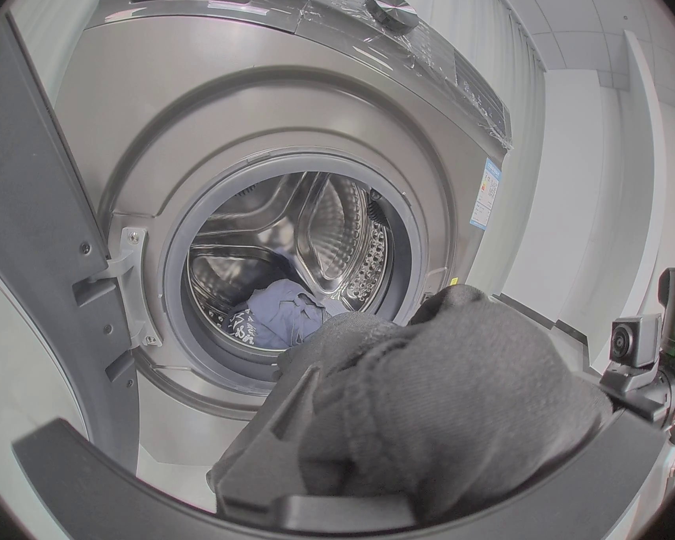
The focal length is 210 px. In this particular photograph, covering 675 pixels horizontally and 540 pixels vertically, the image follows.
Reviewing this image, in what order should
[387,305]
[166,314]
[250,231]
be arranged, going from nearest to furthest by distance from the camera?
1. [166,314]
2. [387,305]
3. [250,231]

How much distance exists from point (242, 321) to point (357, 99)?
0.431m

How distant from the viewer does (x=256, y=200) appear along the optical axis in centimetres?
41.5

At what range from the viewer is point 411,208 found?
0.237m

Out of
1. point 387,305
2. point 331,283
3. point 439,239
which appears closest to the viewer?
point 439,239

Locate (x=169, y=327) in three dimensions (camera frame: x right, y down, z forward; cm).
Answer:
(-17.3, 6.2, 17.2)

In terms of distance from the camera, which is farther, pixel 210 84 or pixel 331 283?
pixel 331 283

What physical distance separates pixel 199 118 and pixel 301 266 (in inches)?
16.72

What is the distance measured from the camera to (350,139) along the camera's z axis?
176mm

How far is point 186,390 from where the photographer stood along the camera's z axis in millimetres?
212

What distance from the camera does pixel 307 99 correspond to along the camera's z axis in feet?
0.472

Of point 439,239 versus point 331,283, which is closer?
point 439,239

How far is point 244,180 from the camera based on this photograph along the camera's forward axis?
15.1 cm

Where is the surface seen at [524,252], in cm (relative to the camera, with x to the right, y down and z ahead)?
(205.2, -15.9, 176.1)

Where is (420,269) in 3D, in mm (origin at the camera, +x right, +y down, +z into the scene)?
(119, 0, 281)

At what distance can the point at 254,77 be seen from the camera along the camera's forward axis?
0.115 metres

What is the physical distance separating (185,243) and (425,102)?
11.11 inches

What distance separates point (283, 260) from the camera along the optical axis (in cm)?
50.3

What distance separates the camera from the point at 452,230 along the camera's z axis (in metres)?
0.280

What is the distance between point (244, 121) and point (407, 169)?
6.98 inches

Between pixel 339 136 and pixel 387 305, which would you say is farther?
pixel 387 305

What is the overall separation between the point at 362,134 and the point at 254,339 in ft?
1.325

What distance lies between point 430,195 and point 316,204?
30.1cm
